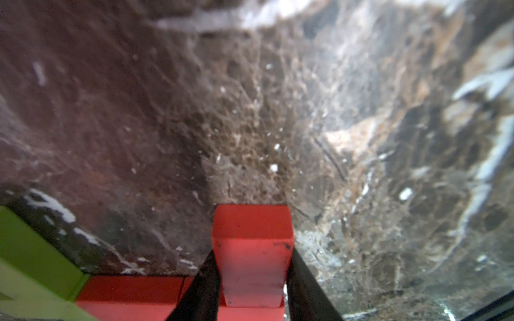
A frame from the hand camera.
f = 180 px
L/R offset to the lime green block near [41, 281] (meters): left: 0.107
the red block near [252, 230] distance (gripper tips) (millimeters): 38
